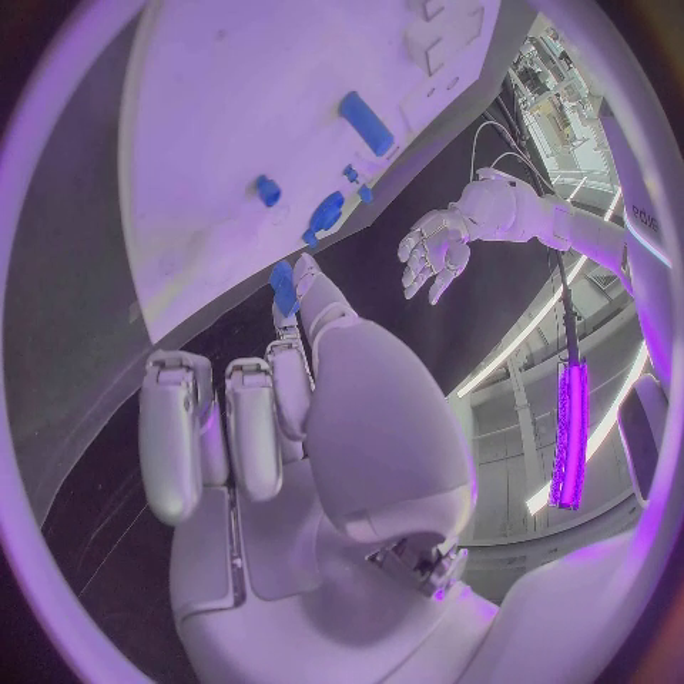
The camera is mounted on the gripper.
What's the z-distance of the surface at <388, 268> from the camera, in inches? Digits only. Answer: 40.2
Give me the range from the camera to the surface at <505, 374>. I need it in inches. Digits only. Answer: 95.0
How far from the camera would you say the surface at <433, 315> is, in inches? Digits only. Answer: 44.7
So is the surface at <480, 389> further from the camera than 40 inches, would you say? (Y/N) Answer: Y
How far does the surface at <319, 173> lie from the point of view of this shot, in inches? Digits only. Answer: 6.6
